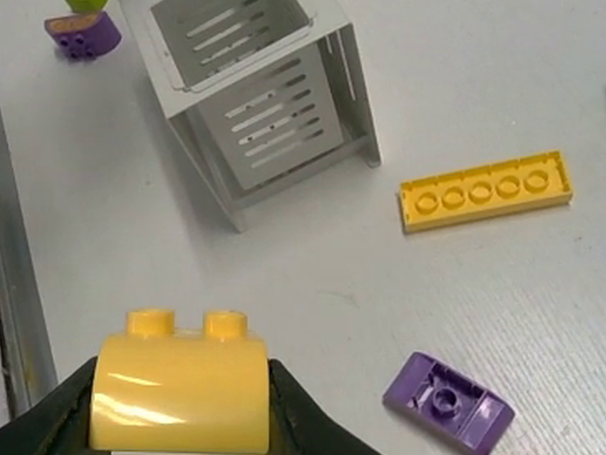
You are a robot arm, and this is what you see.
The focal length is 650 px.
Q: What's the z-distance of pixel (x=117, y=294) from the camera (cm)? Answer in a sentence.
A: From the viewpoint of this photo, pixel (x=117, y=294) is 45.8 centimeters away.
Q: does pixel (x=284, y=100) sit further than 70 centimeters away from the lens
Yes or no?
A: No
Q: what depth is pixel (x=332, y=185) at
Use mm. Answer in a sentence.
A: From the viewpoint of this photo, pixel (x=332, y=185) is 459 millimeters away.
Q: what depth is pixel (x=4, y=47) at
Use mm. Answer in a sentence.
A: The range from the camera to pixel (x=4, y=47) is 629 millimeters.
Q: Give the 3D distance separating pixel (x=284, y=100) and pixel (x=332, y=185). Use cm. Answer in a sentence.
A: Taking depth into account, pixel (x=284, y=100) and pixel (x=332, y=185) are 8.9 centimeters apart.
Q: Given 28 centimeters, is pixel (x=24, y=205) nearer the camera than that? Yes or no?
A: No
